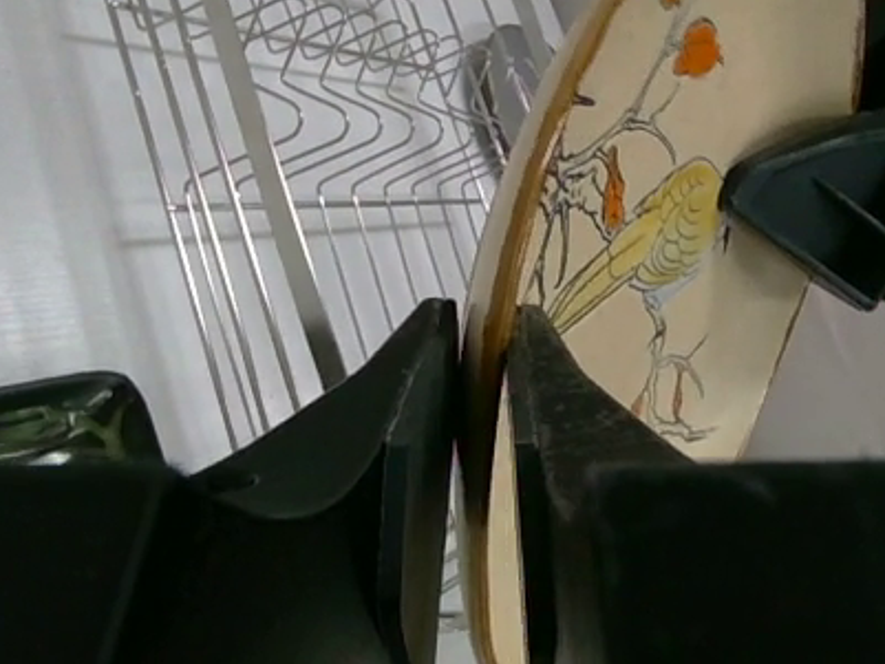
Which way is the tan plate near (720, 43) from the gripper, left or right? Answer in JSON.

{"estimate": "right"}

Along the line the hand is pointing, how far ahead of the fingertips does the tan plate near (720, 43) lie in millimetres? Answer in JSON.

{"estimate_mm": 79}

